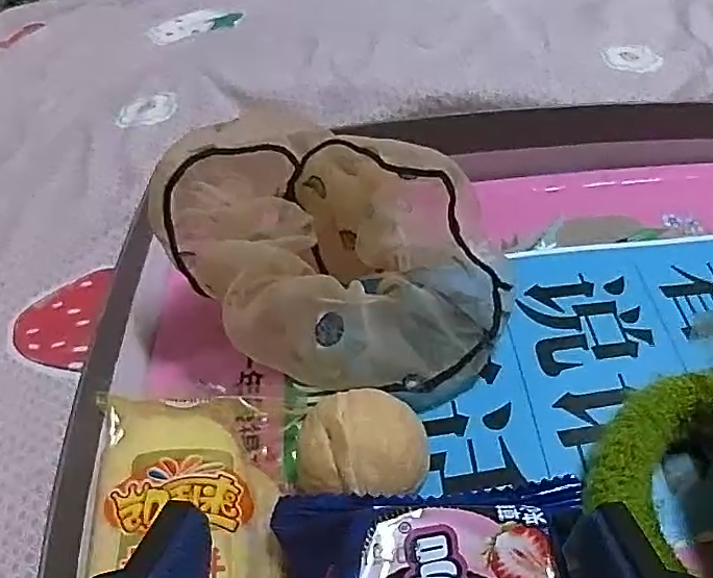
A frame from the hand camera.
(1) Find the real distance, not the image one, between the round tan ball near 361,442 and the surface at 253,43.
A: 0.327 m
B: 0.696 m
C: 1.477 m
D: 0.154 m
Solution: A
(2) What's the distance to the round tan ball near 361,442 from the camera position?
A: 0.145 m
B: 0.254 m
Solution: A
(3) What is the distance between the camera and the blue printed box near 600,336?
A: 0.190 m
B: 0.093 m
C: 0.389 m
Solution: A
(4) the camera and the shallow grey-rimmed tray near 97,357 more than 0.09 m apart?
A: No
B: Yes
Solution: B
(5) Is the surface at 693,358 or is the surface at 409,107 the farther one from the camera?
A: the surface at 693,358
B: the surface at 409,107
Solution: B
(6) Measured from the camera, is the surface at 649,261 farther than the surface at 253,43?
A: Yes
B: No
Solution: B
(7) Which is closer to where the photo was taken from, the surface at 567,404 or the surface at 692,98?
A: the surface at 567,404
B: the surface at 692,98
Solution: A
